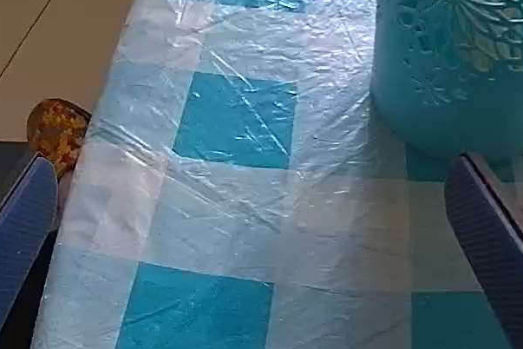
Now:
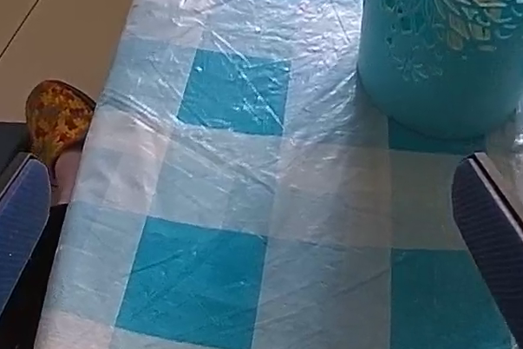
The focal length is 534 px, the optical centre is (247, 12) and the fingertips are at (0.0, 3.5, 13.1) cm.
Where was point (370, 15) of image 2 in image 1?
[385, 31]
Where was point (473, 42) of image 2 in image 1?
[502, 62]
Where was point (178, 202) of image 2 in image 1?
[173, 246]
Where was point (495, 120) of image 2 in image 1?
out of view
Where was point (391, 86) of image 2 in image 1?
[409, 111]
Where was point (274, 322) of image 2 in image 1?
out of view
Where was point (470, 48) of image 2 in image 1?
[498, 69]
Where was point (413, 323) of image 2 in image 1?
out of view
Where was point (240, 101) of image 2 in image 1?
[242, 129]
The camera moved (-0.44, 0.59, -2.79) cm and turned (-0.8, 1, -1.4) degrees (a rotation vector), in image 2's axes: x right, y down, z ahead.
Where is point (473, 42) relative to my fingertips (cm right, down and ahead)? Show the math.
In image 1: (502, 62)
Lens distortion: too large to triangulate
Depth ≈ 21.5 cm
Right of the camera ≈ 9.7 cm
Down from the camera ≈ 1.3 cm
Offset = (right, down, depth) − fingertips = (9.7, 1.3, 21.5) − (0.0, 3.5, 13.1) = (9.7, -2.2, 8.4) cm
Would the fingertips close on that exact spot? no
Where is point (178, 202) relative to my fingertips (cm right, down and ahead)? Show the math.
In image 1: (173, 246)
Lens distortion: too large to triangulate
Depth ≈ 23.4 cm
Right of the camera ≈ -3.2 cm
Down from the camera ≈ 8.8 cm
Offset = (right, down, depth) − fingertips = (-3.2, 8.8, 23.4) − (0.0, 3.5, 13.1) = (-3.2, 5.3, 10.3) cm
Would the fingertips close on that exact spot? no
